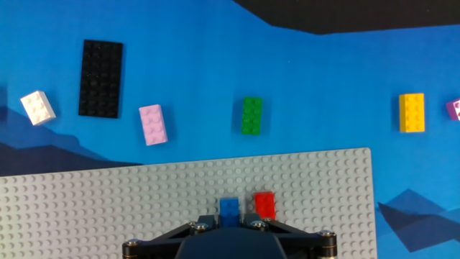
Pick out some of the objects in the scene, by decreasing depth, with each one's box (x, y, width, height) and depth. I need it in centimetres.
1. gray lego baseplate: [0, 148, 377, 111], 27.7 cm
2. yellow toy brick: [400, 94, 25, 38], 27.4 cm
3. green toy brick: [242, 97, 20, 38], 27.2 cm
4. red toy brick: [254, 191, 22, 29], 27.1 cm
5. pink toy brick: [139, 104, 28, 41], 26.9 cm
6. white toy brick: [21, 91, 35, 35], 26.6 cm

